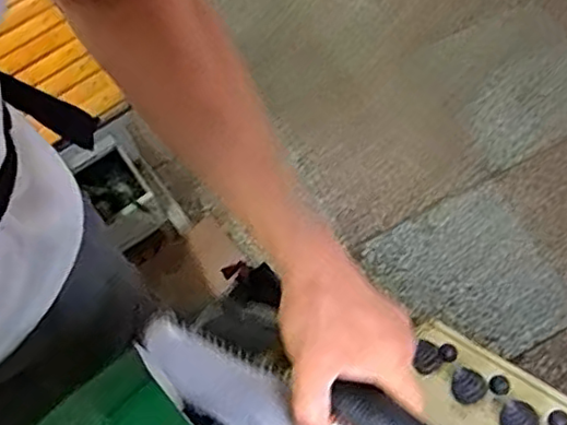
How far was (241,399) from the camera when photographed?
19.96 inches

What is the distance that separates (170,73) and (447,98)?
1.30 m

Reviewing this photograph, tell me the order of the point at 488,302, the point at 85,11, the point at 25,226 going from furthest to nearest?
the point at 488,302, the point at 25,226, the point at 85,11

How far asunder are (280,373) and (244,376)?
0.07 meters

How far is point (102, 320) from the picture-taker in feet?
2.54

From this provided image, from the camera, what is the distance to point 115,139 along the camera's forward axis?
4.533ft

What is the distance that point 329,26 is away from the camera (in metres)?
1.76

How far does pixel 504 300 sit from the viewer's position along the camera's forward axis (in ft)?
4.80

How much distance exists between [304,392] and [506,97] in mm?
1399

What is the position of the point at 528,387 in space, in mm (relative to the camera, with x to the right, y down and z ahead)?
(268, 192, 705)

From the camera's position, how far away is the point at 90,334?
0.77 m

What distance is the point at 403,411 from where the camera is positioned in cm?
44.6

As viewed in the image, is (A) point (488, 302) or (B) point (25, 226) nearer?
(B) point (25, 226)

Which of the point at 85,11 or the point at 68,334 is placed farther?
the point at 68,334

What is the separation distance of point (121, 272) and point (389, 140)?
96.6 centimetres

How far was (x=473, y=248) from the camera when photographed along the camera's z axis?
151.9 cm

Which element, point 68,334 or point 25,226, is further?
point 68,334

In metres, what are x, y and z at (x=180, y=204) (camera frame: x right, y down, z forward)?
(-0.232, -0.016, 1.552)

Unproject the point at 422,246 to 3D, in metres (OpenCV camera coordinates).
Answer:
(0.325, 0.079, 1.539)

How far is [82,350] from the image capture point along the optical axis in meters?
0.76

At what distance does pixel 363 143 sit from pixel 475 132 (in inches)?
10.96

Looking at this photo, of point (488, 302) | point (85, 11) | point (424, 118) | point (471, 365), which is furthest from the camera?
point (424, 118)

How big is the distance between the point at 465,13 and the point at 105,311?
1.37 metres
